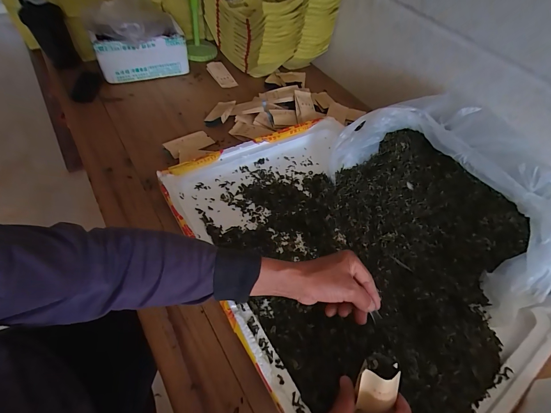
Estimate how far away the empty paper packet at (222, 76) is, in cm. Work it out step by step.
Opposite edges: (210, 61), (231, 87)
True span ≈ 10.0 cm
Span in the image = √((231 - 210)² + (87 - 61)²) = 33 px
Focal length ≈ 280 px
Distance from the camera = focal length × true span / span in the image = 280 × 10.0 / 33 = 84.8 cm
